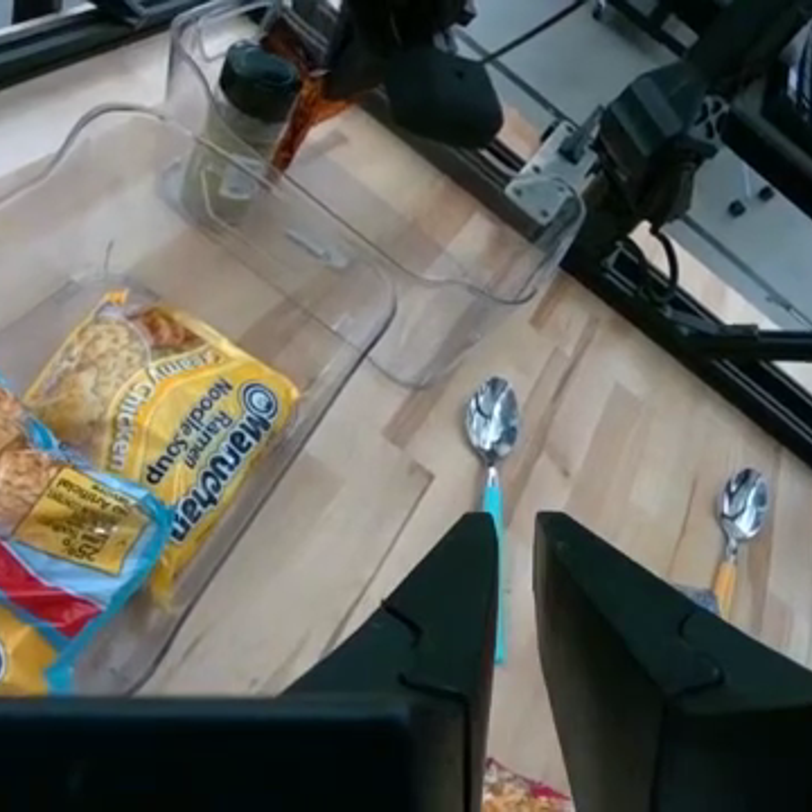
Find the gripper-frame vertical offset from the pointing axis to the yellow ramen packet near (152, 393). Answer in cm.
5.0 down
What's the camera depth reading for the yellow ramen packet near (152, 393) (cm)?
33.3
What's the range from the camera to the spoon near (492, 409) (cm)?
49.7
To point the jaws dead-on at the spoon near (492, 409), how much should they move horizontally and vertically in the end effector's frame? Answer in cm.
1.7 right, then 11.2 down
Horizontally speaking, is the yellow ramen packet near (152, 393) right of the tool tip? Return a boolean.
False
